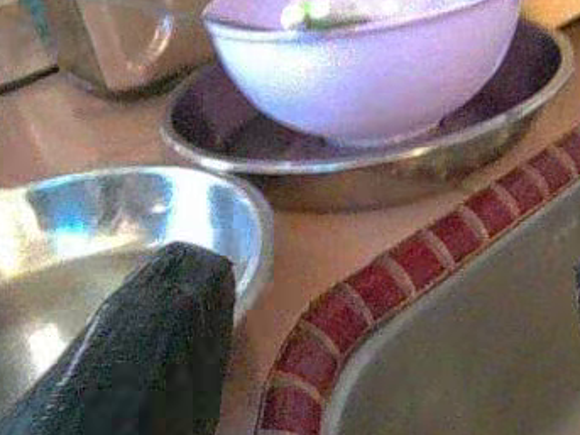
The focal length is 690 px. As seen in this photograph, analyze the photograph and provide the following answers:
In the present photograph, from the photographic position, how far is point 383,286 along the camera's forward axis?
0.745 ft

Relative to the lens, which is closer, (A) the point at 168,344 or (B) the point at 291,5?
(A) the point at 168,344

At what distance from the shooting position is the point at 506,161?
0.893 feet

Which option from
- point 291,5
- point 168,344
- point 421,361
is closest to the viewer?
point 168,344

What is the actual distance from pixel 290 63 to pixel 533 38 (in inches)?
4.69

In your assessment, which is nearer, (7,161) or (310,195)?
(310,195)

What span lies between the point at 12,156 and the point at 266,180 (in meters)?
0.214

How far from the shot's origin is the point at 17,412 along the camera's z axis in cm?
6.6

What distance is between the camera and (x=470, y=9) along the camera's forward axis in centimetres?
24.3

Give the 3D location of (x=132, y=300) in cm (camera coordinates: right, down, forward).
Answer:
(-1.8, 1.0, 8.0)

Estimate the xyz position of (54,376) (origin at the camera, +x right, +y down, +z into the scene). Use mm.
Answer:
(-23, 16, 69)

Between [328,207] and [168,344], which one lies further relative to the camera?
[328,207]

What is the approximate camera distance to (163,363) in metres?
0.072

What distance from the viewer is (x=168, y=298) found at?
8.2 cm

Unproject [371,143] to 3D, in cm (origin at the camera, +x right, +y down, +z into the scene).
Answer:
(3.4, -3.1, 28.3)

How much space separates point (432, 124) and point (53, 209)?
0.151 metres

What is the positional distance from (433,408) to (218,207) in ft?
0.344

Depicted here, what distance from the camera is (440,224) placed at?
24.6 centimetres

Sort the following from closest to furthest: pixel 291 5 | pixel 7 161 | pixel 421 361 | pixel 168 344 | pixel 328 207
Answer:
pixel 168 344
pixel 421 361
pixel 328 207
pixel 291 5
pixel 7 161

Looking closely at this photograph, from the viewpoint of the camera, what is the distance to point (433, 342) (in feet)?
0.774

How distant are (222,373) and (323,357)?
0.359 feet

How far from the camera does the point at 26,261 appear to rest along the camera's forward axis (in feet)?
0.842
